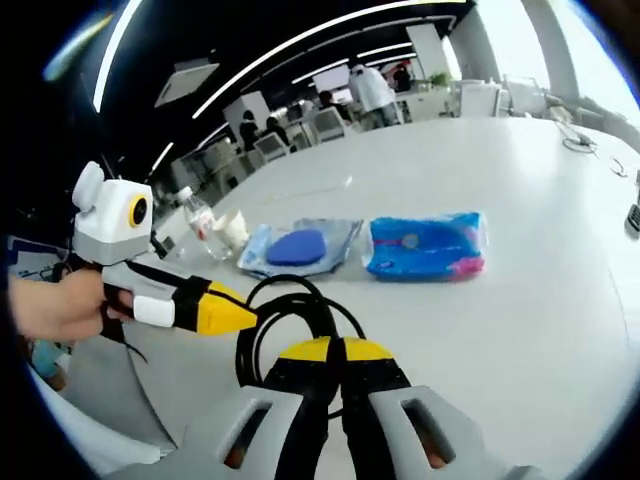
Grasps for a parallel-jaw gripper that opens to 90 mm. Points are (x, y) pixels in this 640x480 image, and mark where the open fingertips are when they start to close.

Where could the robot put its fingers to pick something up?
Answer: [[281, 288], [286, 312]]

